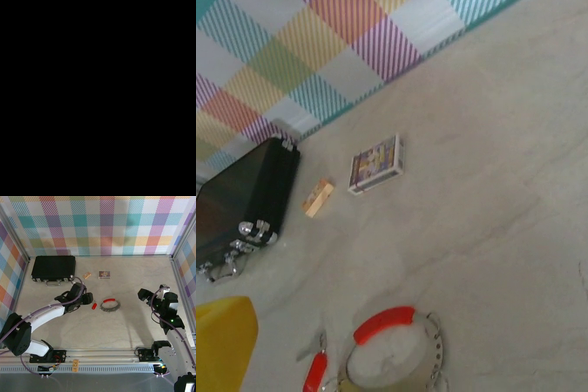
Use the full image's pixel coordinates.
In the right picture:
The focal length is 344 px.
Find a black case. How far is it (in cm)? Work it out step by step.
Pixel: (227, 202)
Endpoints: (208, 279), (274, 137)
Span in the image = √((274 - 208)² + (279 - 137)²) = 157 px
Real span ≈ 29.6 cm
Distance = focal length · real span / span in the image = 344 · 29.6 / 157 = 64.9 cm
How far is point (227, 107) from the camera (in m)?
0.692
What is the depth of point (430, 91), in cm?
49.8
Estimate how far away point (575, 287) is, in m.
0.253
